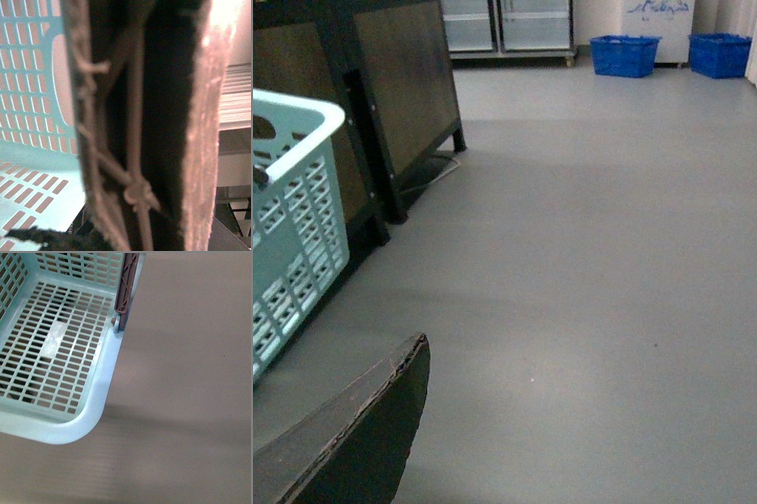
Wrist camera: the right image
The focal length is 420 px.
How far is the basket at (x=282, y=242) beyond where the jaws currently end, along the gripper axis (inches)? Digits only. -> 10.0
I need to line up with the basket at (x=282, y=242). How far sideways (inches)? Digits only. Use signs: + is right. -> -10.5
